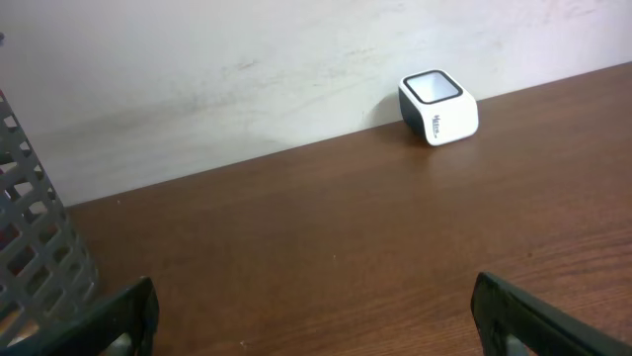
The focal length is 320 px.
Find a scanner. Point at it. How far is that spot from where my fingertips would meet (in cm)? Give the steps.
Where the fingertips would meet: at (314, 292), depth: about 9.5 cm
Scanner: at (440, 107), depth: about 49.4 cm
Forward = object depth - fingertip depth = 49.4 - 9.5 = 39.9 cm
Right of the fingertips: about 19.1 cm
Down from the fingertips: about -14.4 cm
Distance = sqrt(forward^2 + right^2 + down^2) = sqrt(39.9^2 + 19.1^2 + (-14.4)^2) = 46.5 cm
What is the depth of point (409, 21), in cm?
55.5
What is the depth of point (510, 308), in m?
0.076
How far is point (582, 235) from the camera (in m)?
0.305
